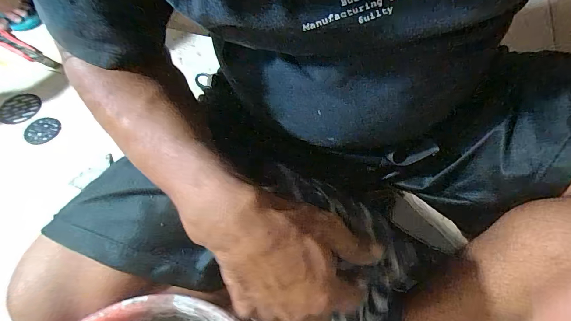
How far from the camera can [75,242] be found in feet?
1.09

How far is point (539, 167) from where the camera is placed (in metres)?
0.31

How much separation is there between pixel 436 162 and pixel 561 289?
0.680 ft

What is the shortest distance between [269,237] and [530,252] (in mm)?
257

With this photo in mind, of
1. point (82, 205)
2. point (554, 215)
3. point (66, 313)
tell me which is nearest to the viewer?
point (554, 215)

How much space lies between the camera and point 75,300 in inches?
12.73

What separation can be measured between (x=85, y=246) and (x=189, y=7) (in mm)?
256

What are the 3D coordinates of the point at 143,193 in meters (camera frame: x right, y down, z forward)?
(-0.157, 0.038, 0.361)

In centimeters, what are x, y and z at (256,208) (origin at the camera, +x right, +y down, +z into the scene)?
(-2.0, 3.4, 22.2)

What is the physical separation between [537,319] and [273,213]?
0.18m

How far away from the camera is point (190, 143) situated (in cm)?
25.2

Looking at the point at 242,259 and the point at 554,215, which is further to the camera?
the point at 554,215

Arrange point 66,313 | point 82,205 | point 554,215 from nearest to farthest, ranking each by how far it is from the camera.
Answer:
point 554,215 → point 66,313 → point 82,205

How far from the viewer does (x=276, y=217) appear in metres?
0.22

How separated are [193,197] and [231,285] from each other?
75 mm

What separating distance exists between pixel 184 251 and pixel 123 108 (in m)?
0.16

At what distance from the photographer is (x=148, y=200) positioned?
357mm

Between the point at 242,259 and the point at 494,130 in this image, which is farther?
the point at 494,130

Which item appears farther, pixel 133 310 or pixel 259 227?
pixel 133 310

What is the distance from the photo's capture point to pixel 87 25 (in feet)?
0.87

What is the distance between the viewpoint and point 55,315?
31.8 cm

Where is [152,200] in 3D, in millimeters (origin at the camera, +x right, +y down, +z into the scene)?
(-146, 45, 357)

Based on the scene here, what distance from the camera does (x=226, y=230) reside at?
221 mm
